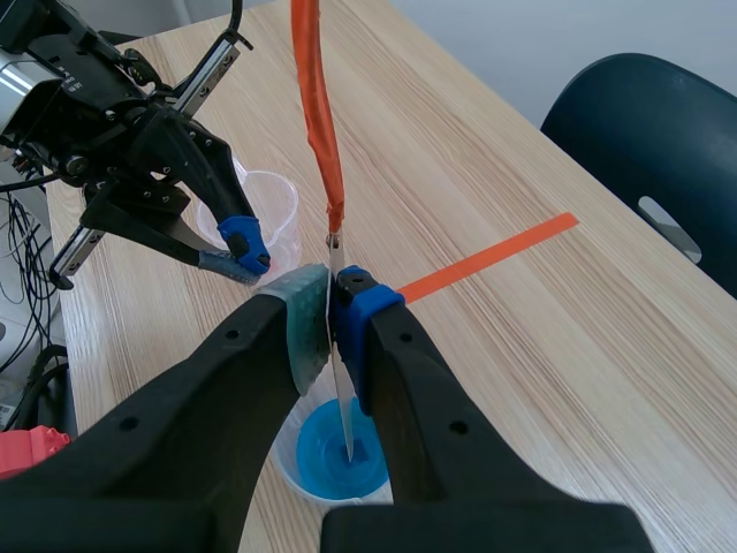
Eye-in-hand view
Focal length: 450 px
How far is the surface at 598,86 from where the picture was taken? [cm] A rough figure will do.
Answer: 59 cm
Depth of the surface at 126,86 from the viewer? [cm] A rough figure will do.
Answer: 23 cm
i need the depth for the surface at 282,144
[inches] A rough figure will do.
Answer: 24 in
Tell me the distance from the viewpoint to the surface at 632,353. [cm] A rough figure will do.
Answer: 41 cm
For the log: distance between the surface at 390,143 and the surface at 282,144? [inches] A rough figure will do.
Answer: 6 in
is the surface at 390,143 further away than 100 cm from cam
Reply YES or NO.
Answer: NO
